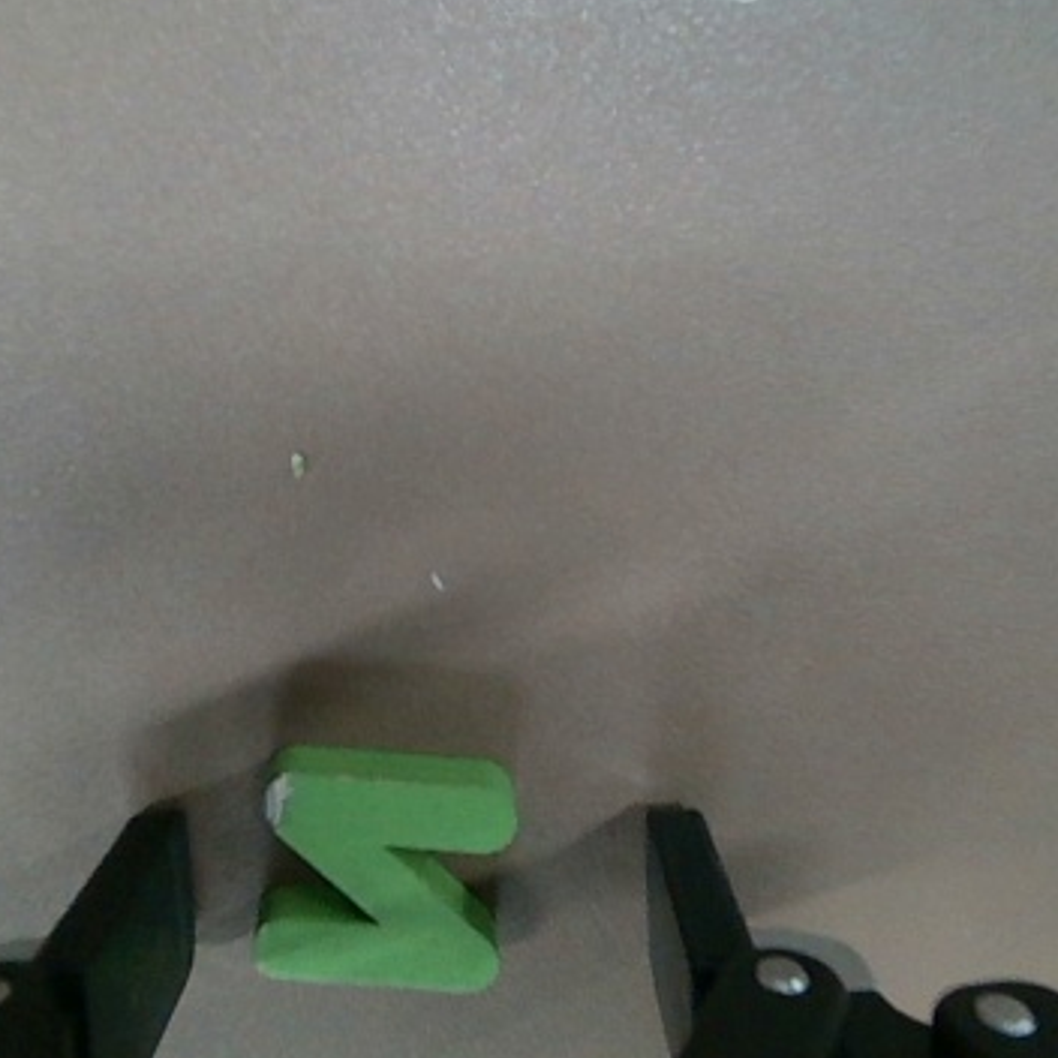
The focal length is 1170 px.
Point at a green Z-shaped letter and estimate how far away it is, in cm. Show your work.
Pixel: (371, 816)
Endpoints: (378, 984), (396, 753)
Span in pixels = √((396 - 378)² + (984 - 753)²) = 232 px
True span ≈ 3.0 cm
Distance from the camera = focal length · true span / span in pixels = 1170 · 3.0 / 232 = 15.1 cm
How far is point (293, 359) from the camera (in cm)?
13.8
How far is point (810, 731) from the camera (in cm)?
15.1
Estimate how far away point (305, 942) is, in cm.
14.7
